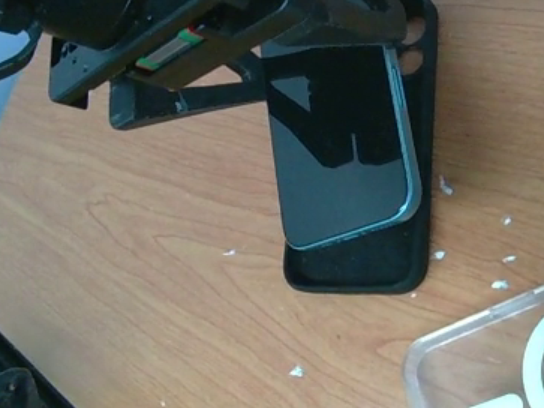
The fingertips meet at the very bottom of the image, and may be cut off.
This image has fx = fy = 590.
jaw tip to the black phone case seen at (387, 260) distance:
177 millimetres.
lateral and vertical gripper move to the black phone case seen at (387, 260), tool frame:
Right: 27 millimetres, then down: 75 millimetres.
